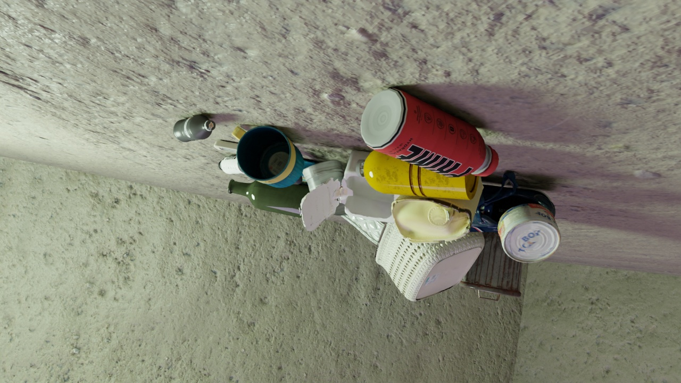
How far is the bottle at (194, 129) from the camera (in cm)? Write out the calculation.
Edge pixels: (173, 131), (215, 124)
Physical span ~ 6.5 cm
Apparent span = sqrt((215 - 173)**2 + (131 - 124)**2) = 43 px
Focal length ~ 490 px
Distance = focal length * physical span / apparent span = 490 * 6.5 / 43 = 74.1 cm
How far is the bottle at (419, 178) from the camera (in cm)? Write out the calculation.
Edge pixels: (362, 167), (474, 195)
Physical span ~ 15.8 cm
Apparent span = sqrt((474 - 362)**2 + (195 - 167)**2) = 115 px
Distance = focal length * physical span / apparent span = 490 * 15.8 / 115 = 67.3 cm
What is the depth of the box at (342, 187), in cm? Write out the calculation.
Edge pixels: (301, 200), (393, 200)
Physical span ~ 14.9 cm
Apparent span = 393 - 301 = 92 px
Distance = focal length * physical span / apparent span = 490 * 14.9 / 92 = 79.4 cm
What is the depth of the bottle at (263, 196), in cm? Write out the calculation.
Edge pixels: (228, 187), (309, 192)
Physical span ~ 17.2 cm
Apparent span = sqrt((309 - 228)**2 + (192 - 187)**2) = 81 px
Distance = focal length * physical span / apparent span = 490 * 17.2 / 81 = 104.0 cm
